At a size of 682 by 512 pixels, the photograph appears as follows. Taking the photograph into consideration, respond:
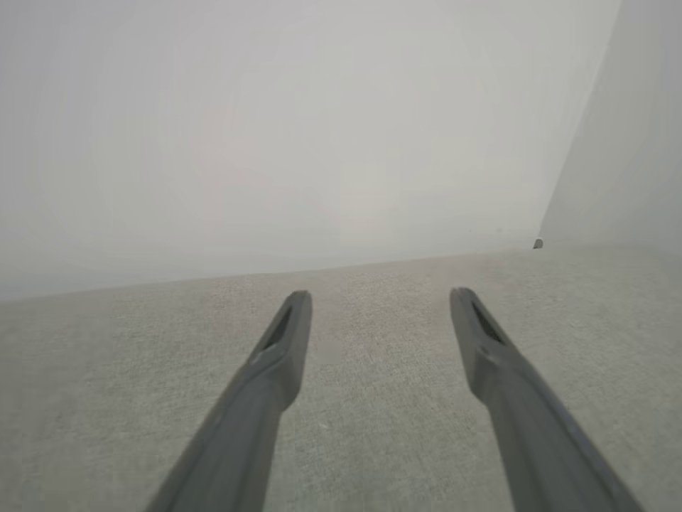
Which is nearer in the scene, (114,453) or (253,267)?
(114,453)

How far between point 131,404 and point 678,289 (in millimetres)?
533

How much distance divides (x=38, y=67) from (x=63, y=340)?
0.894 ft

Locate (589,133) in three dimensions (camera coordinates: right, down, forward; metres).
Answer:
(0.487, -0.242, 0.619)

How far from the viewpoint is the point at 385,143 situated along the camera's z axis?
1.638 feet

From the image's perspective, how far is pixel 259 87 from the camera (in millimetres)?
416

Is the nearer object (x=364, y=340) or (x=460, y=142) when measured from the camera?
(x=364, y=340)

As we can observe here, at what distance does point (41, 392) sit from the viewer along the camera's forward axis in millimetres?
223

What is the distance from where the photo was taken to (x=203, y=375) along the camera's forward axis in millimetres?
234

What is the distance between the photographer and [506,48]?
486 millimetres

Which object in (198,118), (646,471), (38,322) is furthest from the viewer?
(198,118)

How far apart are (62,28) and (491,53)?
1.691 feet

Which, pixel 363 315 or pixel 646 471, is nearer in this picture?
pixel 646 471

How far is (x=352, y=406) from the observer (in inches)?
8.30

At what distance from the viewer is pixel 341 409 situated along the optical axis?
0.21 m

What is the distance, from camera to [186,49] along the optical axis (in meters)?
0.38

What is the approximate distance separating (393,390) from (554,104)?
60.0cm

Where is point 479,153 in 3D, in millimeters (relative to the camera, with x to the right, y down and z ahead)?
(234, -173, 561)

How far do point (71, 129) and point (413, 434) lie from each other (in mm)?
437

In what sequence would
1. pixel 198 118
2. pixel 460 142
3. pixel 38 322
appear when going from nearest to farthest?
1. pixel 38 322
2. pixel 198 118
3. pixel 460 142

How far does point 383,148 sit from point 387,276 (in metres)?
0.23

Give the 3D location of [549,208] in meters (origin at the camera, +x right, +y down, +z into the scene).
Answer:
(0.437, -0.101, 0.681)

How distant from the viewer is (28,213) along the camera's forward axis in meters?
0.40
